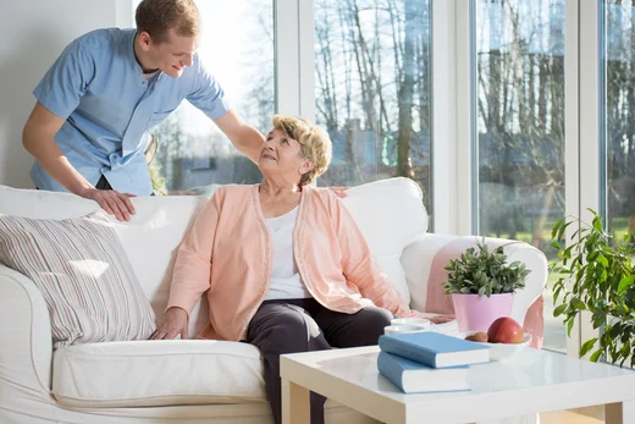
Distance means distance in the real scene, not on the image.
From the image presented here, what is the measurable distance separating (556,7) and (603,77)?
466mm

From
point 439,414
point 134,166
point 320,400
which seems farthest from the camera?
point 134,166

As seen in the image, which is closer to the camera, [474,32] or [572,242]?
[572,242]

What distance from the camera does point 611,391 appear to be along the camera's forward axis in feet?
5.90

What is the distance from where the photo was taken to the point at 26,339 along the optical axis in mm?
2232

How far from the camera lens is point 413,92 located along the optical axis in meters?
4.42

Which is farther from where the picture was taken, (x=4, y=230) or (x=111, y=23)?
(x=111, y=23)

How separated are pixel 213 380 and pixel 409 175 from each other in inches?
91.9

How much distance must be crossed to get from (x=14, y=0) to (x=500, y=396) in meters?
2.55

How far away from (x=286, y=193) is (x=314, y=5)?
148 centimetres

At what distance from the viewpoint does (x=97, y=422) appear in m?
2.30

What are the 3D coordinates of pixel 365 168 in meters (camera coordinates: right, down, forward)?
(0.24, -0.22, 4.29)

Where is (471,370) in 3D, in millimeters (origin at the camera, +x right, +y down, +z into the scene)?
(346, 356, 1891)

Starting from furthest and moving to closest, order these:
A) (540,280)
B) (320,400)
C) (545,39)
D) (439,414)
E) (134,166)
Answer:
(545,39)
(134,166)
(540,280)
(320,400)
(439,414)

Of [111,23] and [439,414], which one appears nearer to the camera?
[439,414]

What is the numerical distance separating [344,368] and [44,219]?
4.06 feet

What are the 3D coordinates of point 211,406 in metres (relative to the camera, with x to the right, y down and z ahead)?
(-0.30, 0.54, 2.37)

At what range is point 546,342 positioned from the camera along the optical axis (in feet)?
12.9

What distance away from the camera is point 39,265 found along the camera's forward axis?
2.41 meters

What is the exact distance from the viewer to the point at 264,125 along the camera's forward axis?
155 inches

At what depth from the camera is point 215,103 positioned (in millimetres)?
3479

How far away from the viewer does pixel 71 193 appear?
2848 millimetres

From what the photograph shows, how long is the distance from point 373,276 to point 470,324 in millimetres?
841
